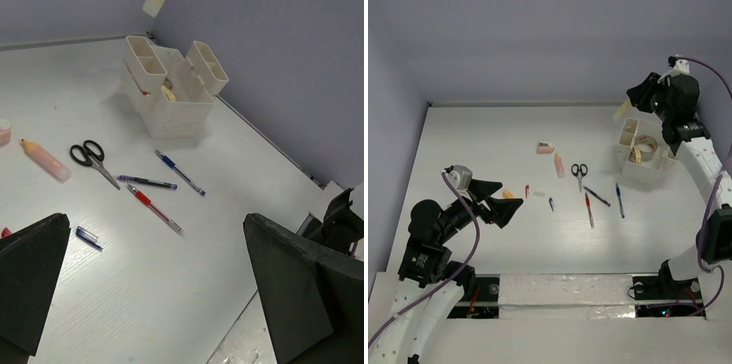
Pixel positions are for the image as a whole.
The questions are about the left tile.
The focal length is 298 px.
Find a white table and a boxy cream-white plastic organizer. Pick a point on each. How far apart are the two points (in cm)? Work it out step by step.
White table: pixel (150, 296), depth: about 42.3 cm
Boxy cream-white plastic organizer: pixel (177, 121), depth: about 61.6 cm
Gap in the image plane: about 29.4 cm
Depth gap = 61.6 - 42.3 = 19.3 cm
Total distance = sqrt(gap in the image plane^2 + depth gap^2) = sqrt(29.4^2 + 19.3^2) = 35.2 cm
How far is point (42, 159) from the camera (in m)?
0.485
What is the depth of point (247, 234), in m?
0.151
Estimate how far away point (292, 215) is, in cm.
66.1
